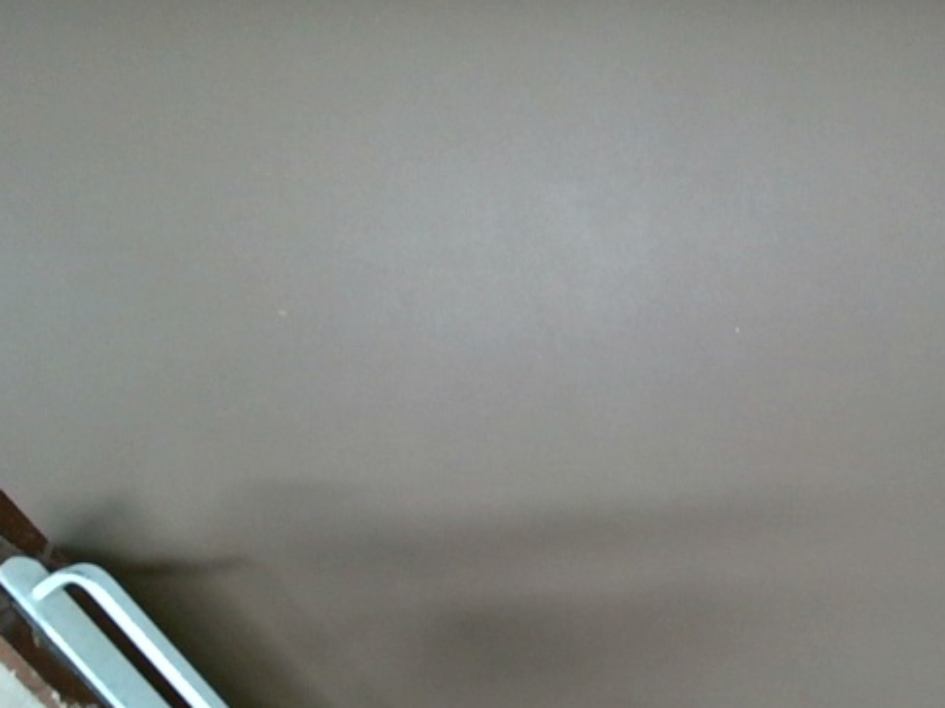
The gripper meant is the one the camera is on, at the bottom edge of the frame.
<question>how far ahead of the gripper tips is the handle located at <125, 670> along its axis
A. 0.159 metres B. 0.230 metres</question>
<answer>B</answer>
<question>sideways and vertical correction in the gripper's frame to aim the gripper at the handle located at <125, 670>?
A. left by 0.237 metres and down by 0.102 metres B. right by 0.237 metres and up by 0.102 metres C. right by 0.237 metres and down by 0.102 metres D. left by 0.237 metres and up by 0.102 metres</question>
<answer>A</answer>
